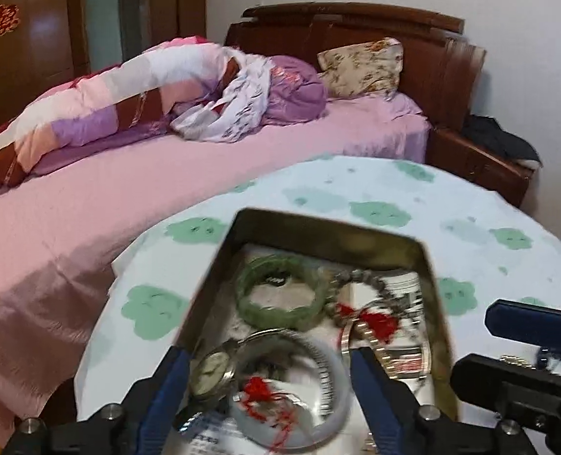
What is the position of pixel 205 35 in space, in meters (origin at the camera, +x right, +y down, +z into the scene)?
(-0.785, -2.180, 2.788)

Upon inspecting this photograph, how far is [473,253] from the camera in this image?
27.5 centimetres

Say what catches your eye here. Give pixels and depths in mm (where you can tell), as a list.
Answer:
- red-corded bangle [290,401]
- tin [317,225]: 230 mm

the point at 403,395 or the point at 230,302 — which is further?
the point at 230,302

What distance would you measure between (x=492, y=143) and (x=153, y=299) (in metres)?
1.465

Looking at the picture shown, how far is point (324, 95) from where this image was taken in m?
1.118

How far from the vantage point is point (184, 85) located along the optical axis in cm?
88.8

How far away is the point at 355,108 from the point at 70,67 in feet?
8.304

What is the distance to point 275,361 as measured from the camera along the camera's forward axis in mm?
169

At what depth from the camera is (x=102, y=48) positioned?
261.0 cm

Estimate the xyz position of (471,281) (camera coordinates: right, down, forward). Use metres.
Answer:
(0.183, 0.044, 0.243)

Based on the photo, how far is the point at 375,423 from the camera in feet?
0.254

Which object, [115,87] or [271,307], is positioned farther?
[115,87]

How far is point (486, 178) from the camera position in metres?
1.108

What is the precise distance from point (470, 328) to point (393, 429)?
0.184 metres

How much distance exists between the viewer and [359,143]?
97.6cm

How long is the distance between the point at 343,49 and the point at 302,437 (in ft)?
5.721

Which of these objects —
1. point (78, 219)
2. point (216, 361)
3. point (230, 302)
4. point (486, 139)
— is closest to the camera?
point (216, 361)
